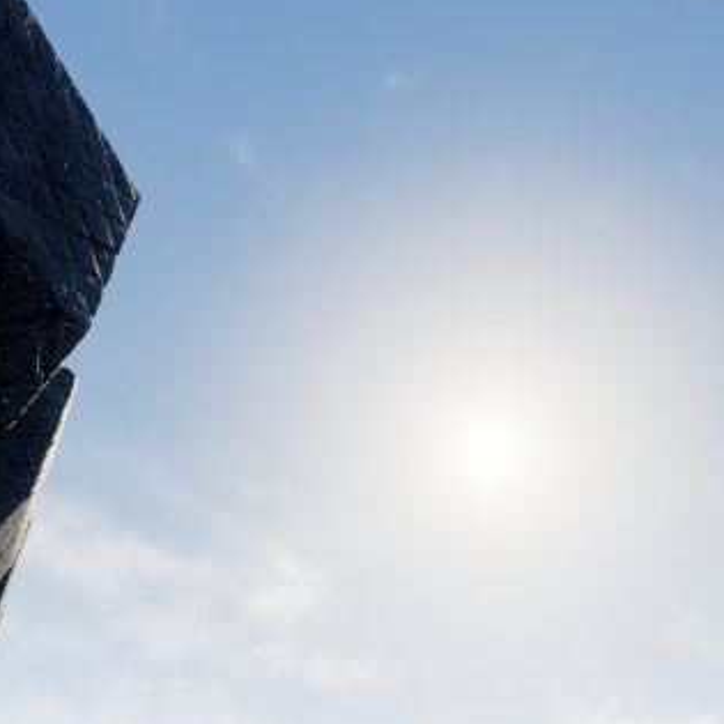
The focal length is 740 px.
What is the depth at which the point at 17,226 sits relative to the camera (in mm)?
3544

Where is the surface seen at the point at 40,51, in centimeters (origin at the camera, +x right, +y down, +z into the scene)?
(-161, -148, 402)

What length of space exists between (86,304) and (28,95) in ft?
3.27

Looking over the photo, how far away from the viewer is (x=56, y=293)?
3.73 m

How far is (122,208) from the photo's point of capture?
176 inches

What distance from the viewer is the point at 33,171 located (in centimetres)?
375

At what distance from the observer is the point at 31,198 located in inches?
145

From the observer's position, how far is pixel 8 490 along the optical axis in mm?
5014

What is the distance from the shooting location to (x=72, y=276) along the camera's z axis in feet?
12.7

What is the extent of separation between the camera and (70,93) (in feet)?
13.8

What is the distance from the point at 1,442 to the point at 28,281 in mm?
2139

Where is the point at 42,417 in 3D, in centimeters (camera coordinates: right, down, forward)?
(-239, 47, 551)

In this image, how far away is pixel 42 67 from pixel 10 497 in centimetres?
271

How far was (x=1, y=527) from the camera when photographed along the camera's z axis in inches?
193

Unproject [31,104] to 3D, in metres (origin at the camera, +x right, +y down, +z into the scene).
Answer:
(-1.61, -1.18, 3.85)
